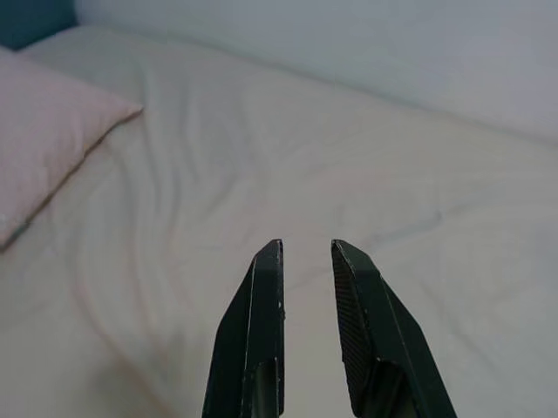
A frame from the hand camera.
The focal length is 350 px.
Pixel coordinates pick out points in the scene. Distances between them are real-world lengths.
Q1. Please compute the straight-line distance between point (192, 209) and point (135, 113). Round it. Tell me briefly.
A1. Somewhere around 10 in.

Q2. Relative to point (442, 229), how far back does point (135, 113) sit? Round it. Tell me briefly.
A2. 3 in, approximately.

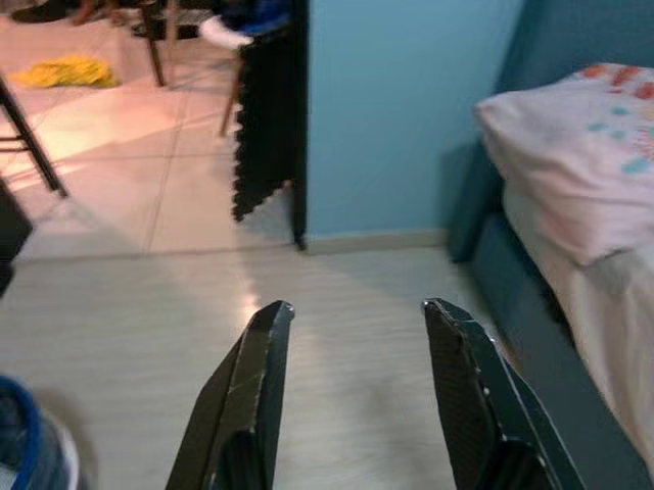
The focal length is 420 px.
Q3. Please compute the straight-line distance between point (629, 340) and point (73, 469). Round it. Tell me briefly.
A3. Somewhere around 35 in.

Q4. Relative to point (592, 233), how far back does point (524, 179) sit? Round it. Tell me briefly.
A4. 5 in, approximately.

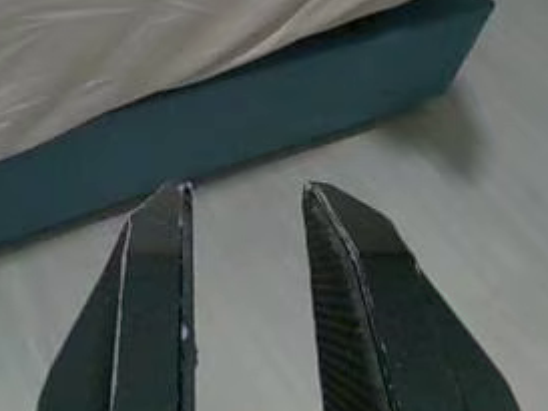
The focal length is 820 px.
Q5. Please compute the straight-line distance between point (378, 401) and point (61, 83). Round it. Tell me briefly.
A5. Somewhere around 30 in.

